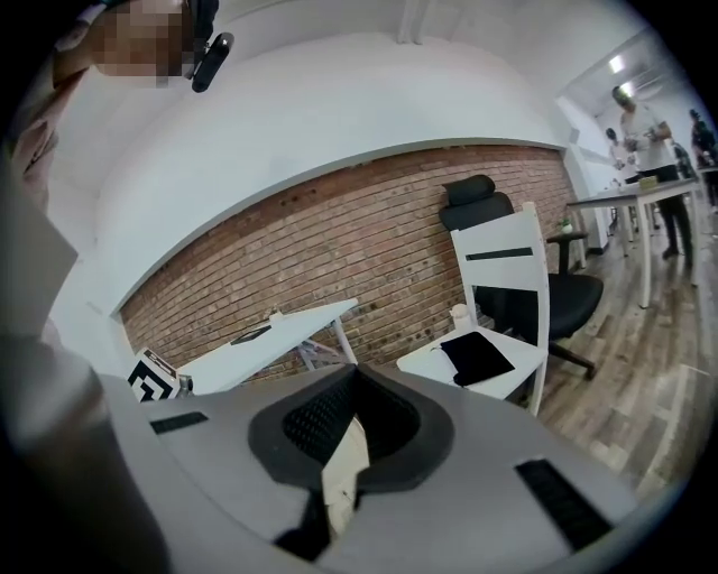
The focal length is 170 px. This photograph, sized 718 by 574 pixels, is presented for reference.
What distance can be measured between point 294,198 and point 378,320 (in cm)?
86.7

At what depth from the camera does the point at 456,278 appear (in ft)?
3.215

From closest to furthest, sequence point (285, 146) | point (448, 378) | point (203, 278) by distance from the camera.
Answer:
point (448, 378)
point (285, 146)
point (203, 278)

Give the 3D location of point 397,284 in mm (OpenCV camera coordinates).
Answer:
(216, -8, 961)

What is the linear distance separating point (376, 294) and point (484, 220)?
2.455ft

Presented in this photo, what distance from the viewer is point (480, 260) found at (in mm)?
542

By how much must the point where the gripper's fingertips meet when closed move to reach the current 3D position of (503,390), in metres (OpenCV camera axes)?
(0.372, 0.216, 0.206)

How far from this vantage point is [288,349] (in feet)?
1.145

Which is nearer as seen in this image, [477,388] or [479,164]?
[477,388]

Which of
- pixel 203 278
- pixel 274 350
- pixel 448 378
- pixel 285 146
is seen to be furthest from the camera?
pixel 203 278

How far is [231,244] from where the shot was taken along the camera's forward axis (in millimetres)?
883

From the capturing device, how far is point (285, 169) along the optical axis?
74.3 centimetres

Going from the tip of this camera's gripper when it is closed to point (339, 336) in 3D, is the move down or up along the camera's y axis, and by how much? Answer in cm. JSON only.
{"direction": "down", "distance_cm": 14.3}

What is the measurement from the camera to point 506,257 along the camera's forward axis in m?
0.434

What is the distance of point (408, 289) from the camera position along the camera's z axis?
96.8 cm

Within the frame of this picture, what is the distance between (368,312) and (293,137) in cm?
109.2

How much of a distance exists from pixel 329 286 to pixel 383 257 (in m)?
0.346

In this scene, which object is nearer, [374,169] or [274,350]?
[274,350]

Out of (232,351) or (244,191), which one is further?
(244,191)

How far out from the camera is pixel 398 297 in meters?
0.968

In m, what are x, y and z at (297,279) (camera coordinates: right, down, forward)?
(-0.355, -0.034, 0.925)

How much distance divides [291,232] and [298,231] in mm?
47

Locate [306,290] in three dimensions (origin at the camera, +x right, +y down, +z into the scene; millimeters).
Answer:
(-304, 30, 933)

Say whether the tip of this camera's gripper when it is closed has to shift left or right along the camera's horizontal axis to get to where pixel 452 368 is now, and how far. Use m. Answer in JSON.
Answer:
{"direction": "right", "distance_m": 0.308}

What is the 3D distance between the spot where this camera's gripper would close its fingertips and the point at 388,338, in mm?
932

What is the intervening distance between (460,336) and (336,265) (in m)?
0.703

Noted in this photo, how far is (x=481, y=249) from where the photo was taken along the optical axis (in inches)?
20.33
